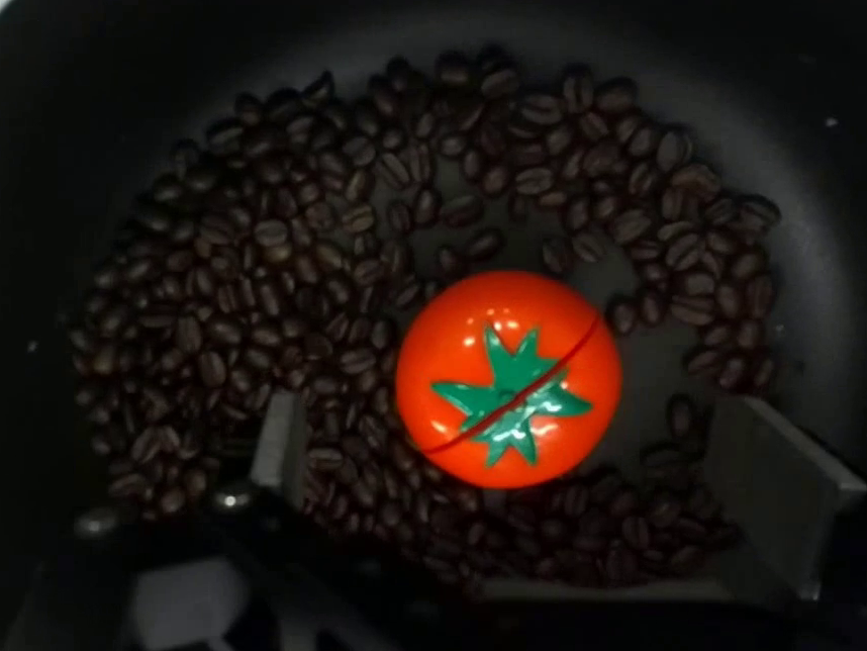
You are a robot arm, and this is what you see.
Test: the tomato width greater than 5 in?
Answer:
no
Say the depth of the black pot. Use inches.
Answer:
about 6.9 in
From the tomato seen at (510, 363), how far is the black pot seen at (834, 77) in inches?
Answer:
about 4.0 in
